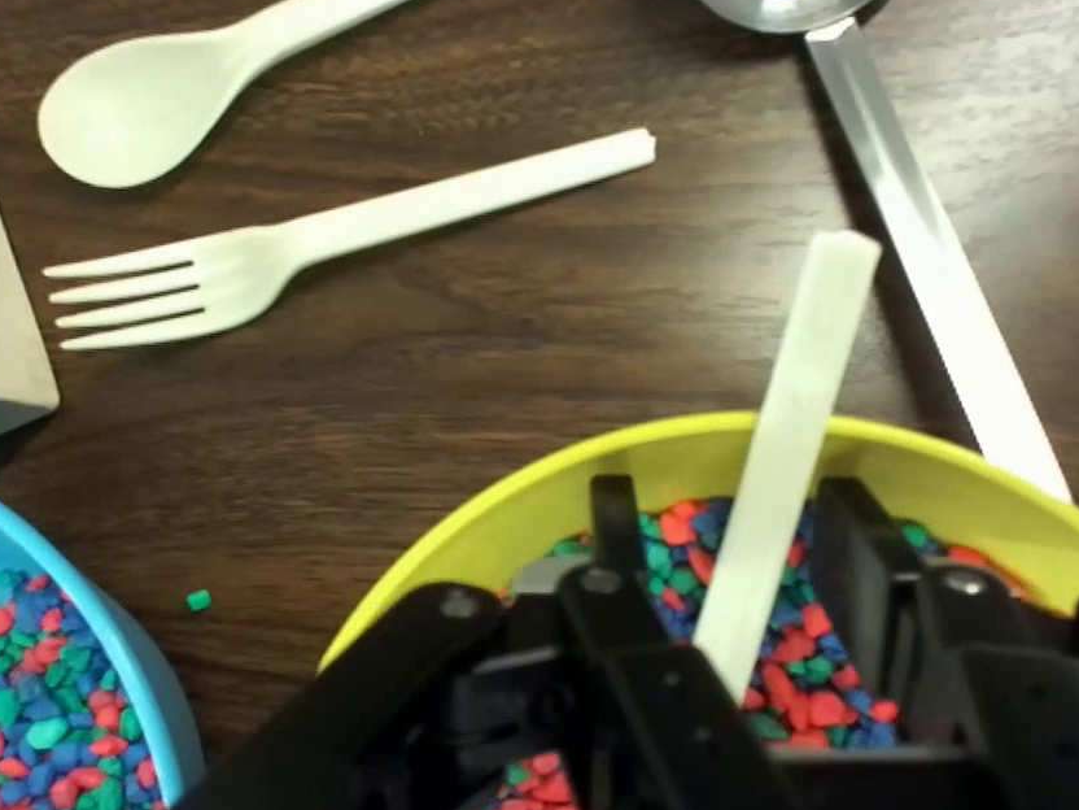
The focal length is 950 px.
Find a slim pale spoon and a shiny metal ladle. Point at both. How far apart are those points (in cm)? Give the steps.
Slim pale spoon: at (789, 447), depth ≈ 15.7 cm
Shiny metal ladle: at (940, 270), depth ≈ 20.5 cm
Difference in the image plane ≈ 5.8 cm
Depth difference = 20.5 - 15.7 = 4.8 cm
Total distance = √(difference in the image plane² + depth difference²) = √(5.8² + 4.8²) = 7.5 cm
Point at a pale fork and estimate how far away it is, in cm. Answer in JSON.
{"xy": [362, 225], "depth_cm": 23.0}
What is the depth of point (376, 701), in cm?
10.1
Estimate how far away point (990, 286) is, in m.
0.222
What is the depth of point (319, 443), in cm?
23.8
